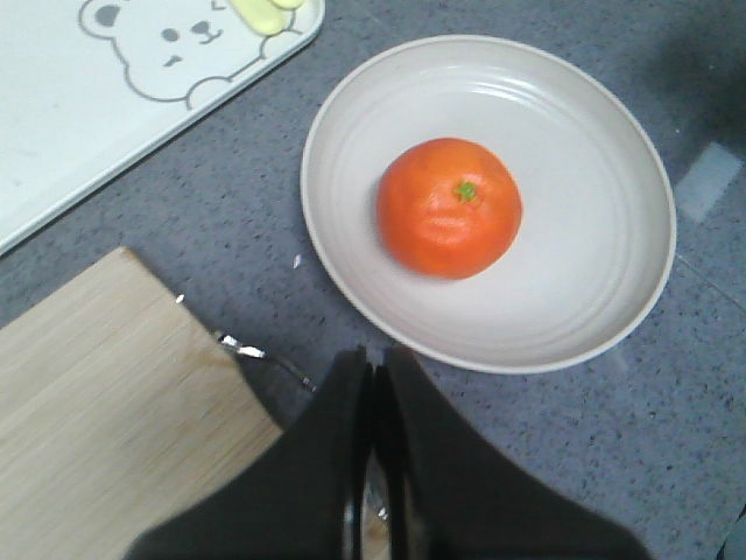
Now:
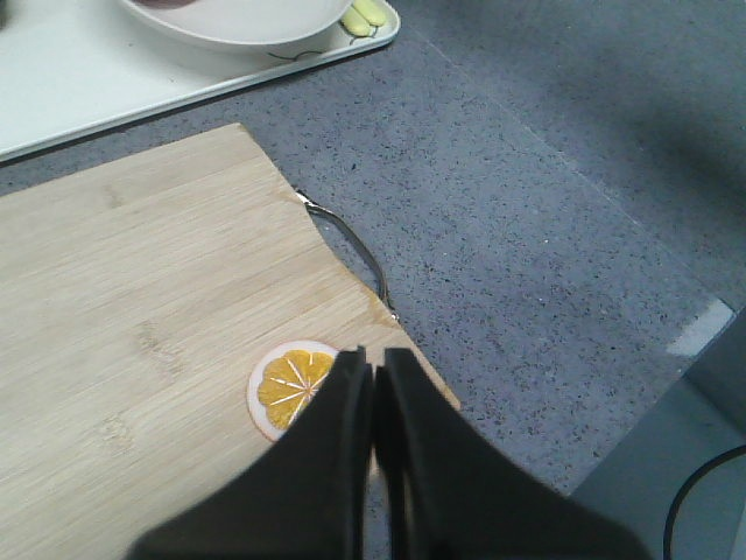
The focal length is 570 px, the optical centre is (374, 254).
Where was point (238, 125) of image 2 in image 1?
[121, 251]
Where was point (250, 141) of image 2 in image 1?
[143, 275]
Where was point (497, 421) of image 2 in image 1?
out of view
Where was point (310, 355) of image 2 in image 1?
out of view
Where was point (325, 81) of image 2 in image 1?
[237, 122]
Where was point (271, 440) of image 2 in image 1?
out of view
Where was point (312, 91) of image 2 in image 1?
[222, 146]
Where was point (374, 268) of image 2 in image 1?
hidden
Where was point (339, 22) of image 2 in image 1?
[241, 16]
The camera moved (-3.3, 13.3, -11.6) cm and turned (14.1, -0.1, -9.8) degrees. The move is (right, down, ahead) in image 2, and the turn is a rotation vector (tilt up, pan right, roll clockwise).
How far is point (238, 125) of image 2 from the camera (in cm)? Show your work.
Match in image 1: (121, 251)
Lens distortion: small
Without the rotation = (121, 251) rotated by (-14.1, 0.1, 9.8) degrees = (109, 349)
Parallax in y = 349 - 125 = 224 px
Pixels from centre = 349 - 254 = 95 px
Depth = (focal length * move down - pixels from centre * move ahead) / parallax = (570 * 13.3 - 95 * (-11.6)) / 224 = (7581 - (-1102)) / 224 = 8683 / 224 = 38.8 cm
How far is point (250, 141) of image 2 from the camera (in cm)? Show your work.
Match in image 1: (143, 275)
Lens distortion: small
Without the rotation = (143, 275) rotated by (-14.1, 0.1, 9.8) degrees = (124, 377)
Parallax in y = 377 - 141 = 236 px
Pixels from centre = 377 - 254 = 123 px
Depth = (focal length * move down - pixels from centre * move ahead) / parallax = (570 * 13.3 - 123 * (-11.6)) / 236 = (7581 - (-1426.8)) / 236 = 9007.8 / 236 = 38.2 cm
